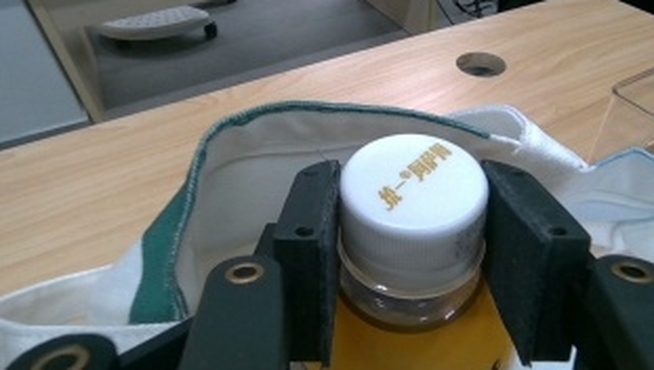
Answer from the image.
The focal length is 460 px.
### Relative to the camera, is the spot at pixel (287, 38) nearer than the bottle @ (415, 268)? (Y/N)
N

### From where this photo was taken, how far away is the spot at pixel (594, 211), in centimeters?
20.1 cm.

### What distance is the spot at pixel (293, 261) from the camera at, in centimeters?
Its depth is about 7.2 cm.

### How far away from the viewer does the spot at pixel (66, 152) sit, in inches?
I'd estimate 15.3 in.

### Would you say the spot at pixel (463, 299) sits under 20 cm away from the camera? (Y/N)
Y

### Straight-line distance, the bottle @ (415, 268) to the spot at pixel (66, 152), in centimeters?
About 38.5 cm.

